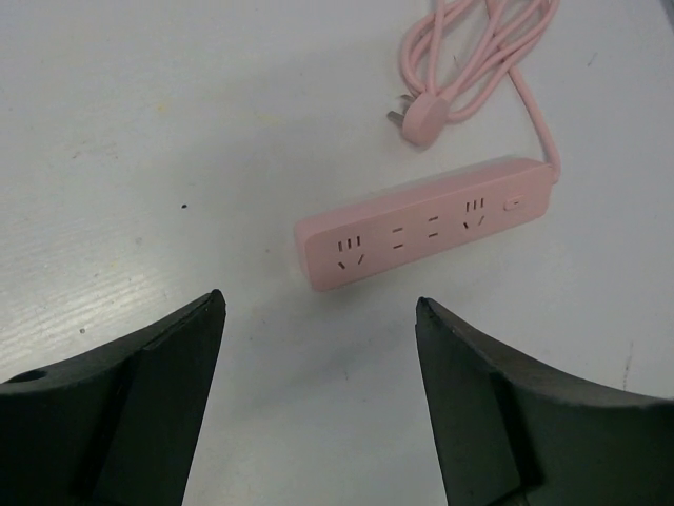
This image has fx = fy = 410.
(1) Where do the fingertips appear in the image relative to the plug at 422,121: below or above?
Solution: below
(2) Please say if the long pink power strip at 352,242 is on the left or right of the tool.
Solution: right
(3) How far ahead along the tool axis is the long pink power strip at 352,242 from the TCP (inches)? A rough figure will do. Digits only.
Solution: 4
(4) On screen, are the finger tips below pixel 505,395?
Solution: no
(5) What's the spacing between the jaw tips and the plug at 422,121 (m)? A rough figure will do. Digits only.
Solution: 0.20
